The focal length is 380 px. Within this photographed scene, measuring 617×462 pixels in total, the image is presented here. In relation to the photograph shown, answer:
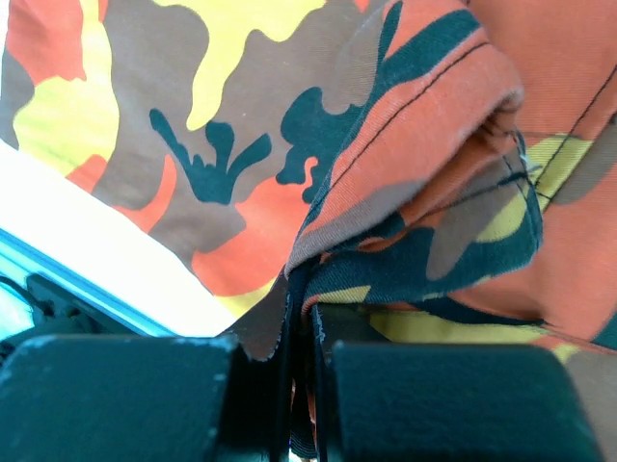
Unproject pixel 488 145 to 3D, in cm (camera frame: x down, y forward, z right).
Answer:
(-2.9, 12.9, 6.1)

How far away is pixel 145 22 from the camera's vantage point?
0.683 ft

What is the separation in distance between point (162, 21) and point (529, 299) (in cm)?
22.9

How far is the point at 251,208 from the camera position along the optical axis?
0.700 feet

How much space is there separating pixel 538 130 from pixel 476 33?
0.157 feet

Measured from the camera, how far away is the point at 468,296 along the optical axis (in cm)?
15.8

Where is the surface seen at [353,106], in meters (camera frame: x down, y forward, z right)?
(-0.055, 0.168, 0.019)

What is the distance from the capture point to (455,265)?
13.1 cm

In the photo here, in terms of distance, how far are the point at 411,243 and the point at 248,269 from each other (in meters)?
0.127

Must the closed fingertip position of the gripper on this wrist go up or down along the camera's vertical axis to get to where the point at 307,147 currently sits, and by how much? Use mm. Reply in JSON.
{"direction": "up", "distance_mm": 59}

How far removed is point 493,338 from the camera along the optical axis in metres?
0.158

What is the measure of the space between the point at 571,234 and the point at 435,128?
0.254 feet

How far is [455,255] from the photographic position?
0.131 m

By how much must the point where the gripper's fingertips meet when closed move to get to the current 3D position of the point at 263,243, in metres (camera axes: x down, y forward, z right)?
(-0.010, 0.066, -0.024)

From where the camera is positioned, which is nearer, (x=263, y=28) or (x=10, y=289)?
(x=263, y=28)

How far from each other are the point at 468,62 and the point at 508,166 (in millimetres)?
40

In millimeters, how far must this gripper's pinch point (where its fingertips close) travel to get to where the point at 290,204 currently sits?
59

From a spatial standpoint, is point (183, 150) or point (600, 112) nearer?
point (600, 112)

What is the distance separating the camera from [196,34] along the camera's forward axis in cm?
19.8

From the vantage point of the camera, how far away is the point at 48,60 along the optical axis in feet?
0.813

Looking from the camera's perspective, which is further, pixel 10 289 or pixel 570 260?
pixel 10 289

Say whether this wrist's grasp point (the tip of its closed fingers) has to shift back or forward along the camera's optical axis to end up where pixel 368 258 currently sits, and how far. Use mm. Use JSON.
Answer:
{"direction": "back", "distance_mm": 34}

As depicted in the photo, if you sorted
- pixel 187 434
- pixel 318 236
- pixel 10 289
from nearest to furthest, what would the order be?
pixel 187 434, pixel 318 236, pixel 10 289

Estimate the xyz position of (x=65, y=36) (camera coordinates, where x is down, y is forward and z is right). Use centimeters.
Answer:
(-12.4, 23.8, -15.6)

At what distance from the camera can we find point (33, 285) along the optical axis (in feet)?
1.296

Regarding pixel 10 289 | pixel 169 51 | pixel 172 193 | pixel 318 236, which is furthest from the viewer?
pixel 10 289

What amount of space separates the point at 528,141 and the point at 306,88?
0.324ft
